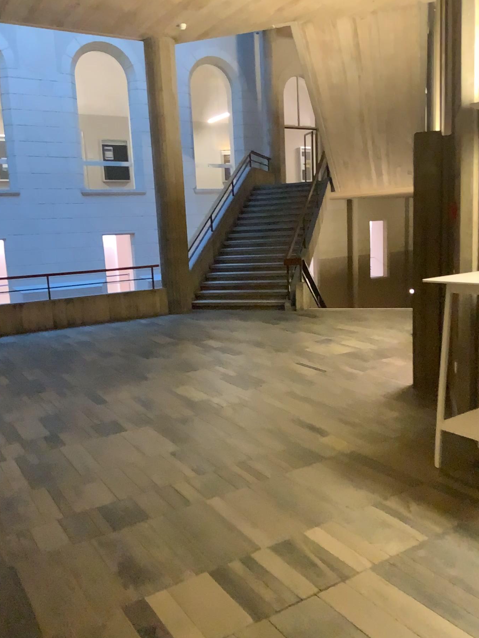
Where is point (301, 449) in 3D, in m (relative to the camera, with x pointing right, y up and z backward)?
(0.42, -0.90, -3.87)

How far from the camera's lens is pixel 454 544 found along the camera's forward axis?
268 cm

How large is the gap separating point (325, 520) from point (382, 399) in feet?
6.82

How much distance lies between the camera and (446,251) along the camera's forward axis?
14.9 feet

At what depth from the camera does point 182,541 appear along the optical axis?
2.79 metres

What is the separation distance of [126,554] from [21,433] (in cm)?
205

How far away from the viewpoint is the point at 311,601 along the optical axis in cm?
231

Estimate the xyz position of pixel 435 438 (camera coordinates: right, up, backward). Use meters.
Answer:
(1.22, -0.74, -3.50)

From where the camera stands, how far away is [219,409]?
187 inches

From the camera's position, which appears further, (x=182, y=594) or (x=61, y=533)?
(x=61, y=533)

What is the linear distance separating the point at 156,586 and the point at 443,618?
1184mm

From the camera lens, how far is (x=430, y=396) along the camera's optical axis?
4.78 m

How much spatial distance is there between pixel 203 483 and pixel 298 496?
0.59 meters

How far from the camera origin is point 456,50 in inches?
144

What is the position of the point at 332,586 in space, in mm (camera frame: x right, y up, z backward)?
(398, -1141, -2407)

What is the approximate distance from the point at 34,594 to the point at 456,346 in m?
2.81

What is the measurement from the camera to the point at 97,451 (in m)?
3.95

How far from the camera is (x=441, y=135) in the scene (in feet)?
13.6

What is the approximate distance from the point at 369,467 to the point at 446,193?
2.15m
